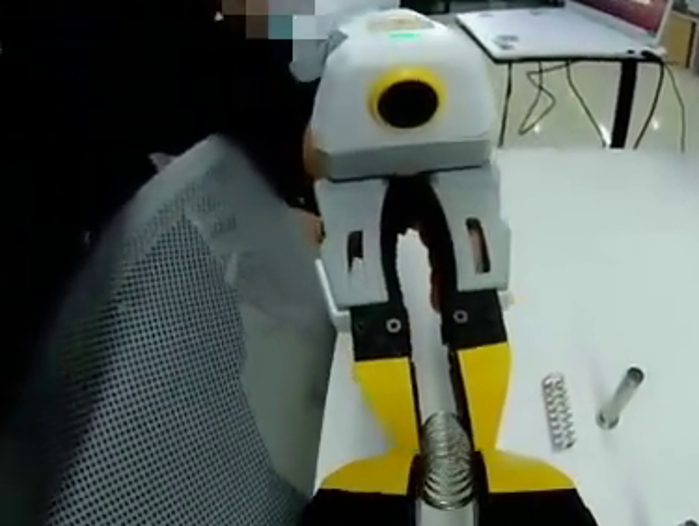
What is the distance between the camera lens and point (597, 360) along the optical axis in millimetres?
242

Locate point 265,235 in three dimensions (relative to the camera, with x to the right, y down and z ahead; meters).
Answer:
(-0.071, -0.023, 0.327)

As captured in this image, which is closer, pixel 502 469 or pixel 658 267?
pixel 502 469

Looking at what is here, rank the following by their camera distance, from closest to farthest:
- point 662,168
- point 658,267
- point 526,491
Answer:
1. point 526,491
2. point 658,267
3. point 662,168

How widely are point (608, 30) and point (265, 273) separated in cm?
61.4

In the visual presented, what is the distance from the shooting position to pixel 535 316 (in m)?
0.289

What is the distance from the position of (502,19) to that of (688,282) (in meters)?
0.548

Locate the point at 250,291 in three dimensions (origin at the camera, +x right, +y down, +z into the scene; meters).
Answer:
(-0.079, 0.022, 0.307)

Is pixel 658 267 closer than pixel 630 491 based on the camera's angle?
No

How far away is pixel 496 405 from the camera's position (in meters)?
0.130

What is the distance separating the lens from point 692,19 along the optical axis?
8.145 ft

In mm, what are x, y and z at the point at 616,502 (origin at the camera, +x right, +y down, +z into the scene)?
(153, 146, 164)

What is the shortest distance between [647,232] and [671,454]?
249 mm

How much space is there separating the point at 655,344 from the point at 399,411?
23.7 cm

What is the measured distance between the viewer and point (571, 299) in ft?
0.956

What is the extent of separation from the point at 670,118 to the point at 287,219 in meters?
3.103

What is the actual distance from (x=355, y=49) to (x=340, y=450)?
236 millimetres

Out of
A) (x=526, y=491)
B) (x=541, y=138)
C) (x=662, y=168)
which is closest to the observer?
(x=526, y=491)

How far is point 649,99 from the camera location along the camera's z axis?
2320 mm

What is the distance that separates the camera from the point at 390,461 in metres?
0.102

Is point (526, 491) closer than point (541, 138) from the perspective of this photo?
Yes

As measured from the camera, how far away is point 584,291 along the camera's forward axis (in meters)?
0.293

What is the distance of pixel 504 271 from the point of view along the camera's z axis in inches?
5.96
